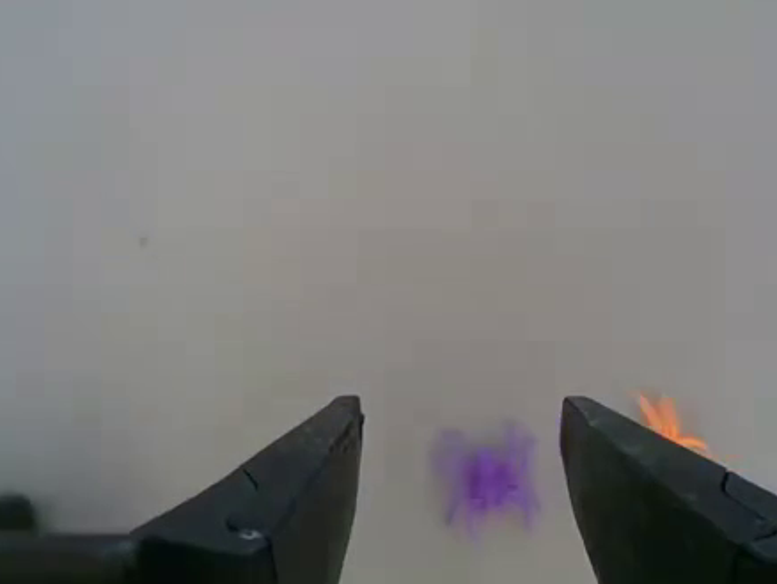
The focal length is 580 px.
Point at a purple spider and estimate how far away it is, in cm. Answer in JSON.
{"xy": [486, 478], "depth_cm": 16.5}
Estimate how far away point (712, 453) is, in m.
0.163
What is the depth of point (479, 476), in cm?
16.5
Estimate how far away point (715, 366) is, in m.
0.163
